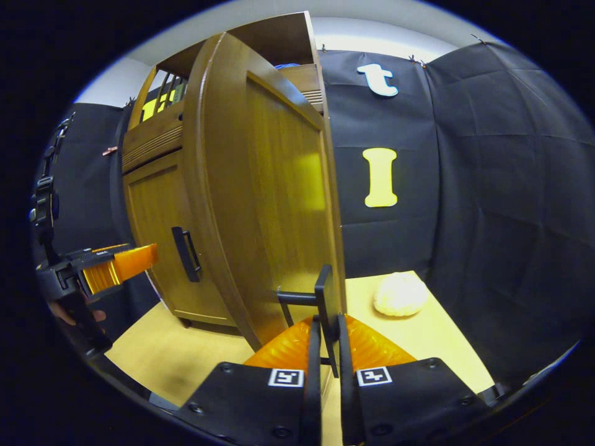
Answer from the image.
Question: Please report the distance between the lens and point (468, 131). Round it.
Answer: 54 cm

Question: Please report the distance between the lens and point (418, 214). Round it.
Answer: 89 cm

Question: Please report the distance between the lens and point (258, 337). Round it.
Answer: 12 cm

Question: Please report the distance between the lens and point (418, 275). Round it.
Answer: 99 cm

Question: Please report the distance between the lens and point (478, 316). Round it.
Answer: 53 cm

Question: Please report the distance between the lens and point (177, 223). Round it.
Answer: 40 cm

